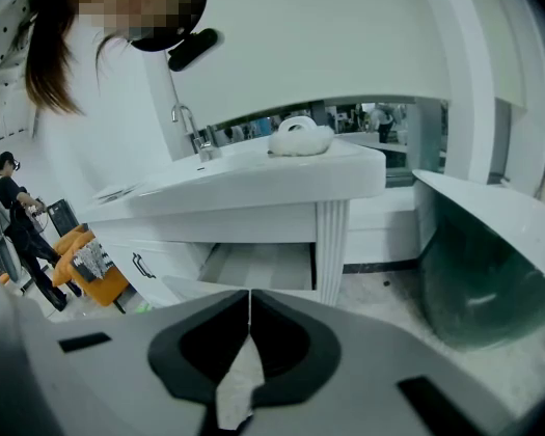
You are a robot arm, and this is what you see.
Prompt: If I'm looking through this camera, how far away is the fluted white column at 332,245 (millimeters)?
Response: Roughly 257 mm

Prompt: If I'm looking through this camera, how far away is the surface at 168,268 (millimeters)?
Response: Roughly 408 mm

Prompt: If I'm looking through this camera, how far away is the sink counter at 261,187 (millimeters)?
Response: Roughly 181 mm

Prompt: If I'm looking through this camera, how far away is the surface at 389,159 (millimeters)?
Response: Roughly 1209 mm

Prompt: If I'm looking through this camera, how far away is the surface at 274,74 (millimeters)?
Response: Roughly 578 mm

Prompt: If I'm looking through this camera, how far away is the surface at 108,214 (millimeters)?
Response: Roughly 284 mm

